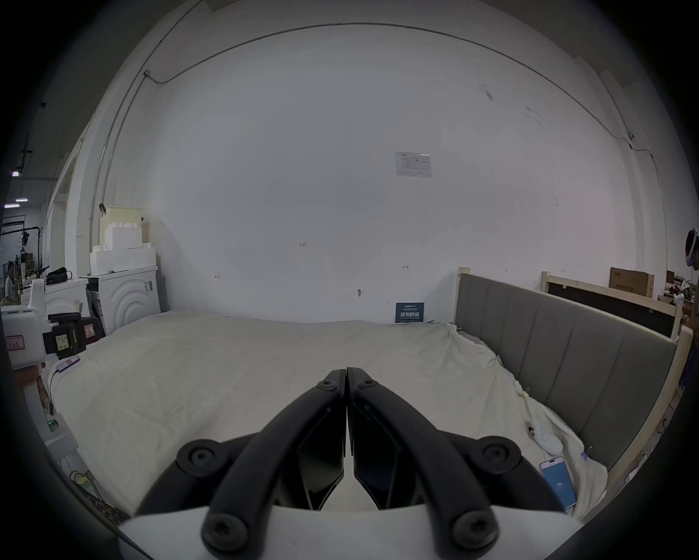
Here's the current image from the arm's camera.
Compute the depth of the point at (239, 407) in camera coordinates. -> From where the picture was taken, the point at (239, 407) is about 0.454 m away.
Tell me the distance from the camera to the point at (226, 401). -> The camera sees the point at (226, 401) at a depth of 0.462 m.
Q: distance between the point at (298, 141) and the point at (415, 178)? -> As the crow flies, the point at (298, 141) to the point at (415, 178) is 0.781 m.
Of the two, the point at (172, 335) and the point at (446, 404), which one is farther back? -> Of the point at (172, 335) and the point at (446, 404), the camera is farther from the point at (172, 335).
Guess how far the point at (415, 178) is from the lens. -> In this image, the depth of the point at (415, 178) is roughly 1.119 m.
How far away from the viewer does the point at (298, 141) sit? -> The z-distance from the camera to the point at (298, 141) is 1.108 m.
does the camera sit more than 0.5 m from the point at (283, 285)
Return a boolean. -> True
